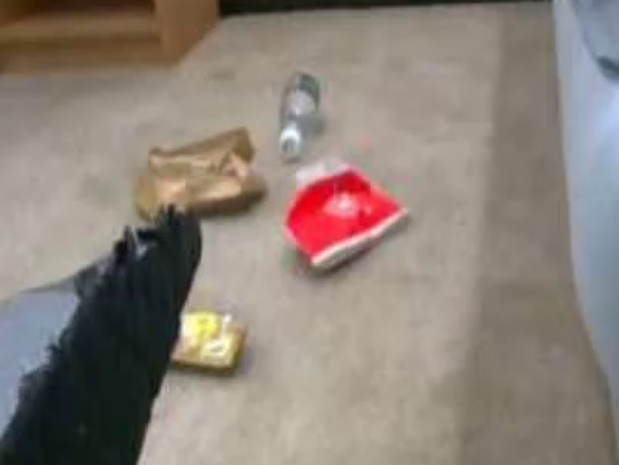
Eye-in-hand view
What's the camera's distance to the packet at x=341, y=213?
Roughly 0.944 m.
For the spot at x=158, y=190 and the spot at x=250, y=441, which is farther from the camera?
I'd go with the spot at x=158, y=190.
depth of the spot at x=122, y=303
The camera is 0.104 m from the spot at x=122, y=303.
What's the camera's distance to the spot at x=70, y=450?
Looks like 0.092 m.
what is distance of the spot at x=453, y=8 to the camera
1.737 m or so.
Check which of the spot at x=186, y=167 and the spot at x=479, y=51 is farther from the camera.
The spot at x=479, y=51.
